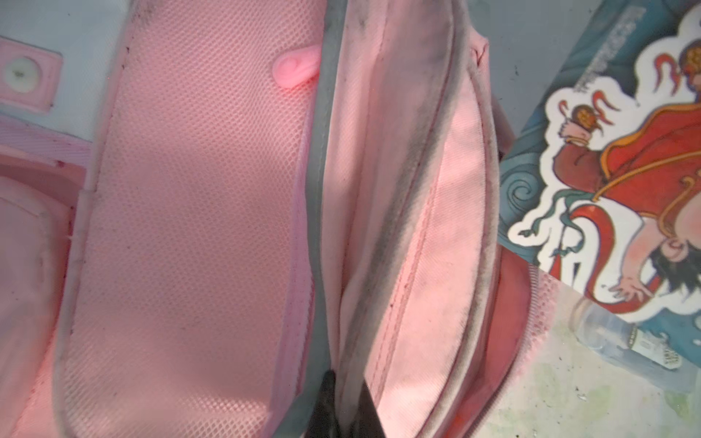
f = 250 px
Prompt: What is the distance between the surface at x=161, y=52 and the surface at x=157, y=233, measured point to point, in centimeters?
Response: 7.9

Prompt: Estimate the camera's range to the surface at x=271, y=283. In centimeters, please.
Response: 10.6

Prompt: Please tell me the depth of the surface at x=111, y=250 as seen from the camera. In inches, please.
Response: 4.3

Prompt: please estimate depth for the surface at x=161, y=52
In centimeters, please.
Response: 11.4

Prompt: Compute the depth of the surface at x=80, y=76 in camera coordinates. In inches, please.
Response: 4.8

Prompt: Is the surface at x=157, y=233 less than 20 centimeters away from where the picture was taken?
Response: Yep.

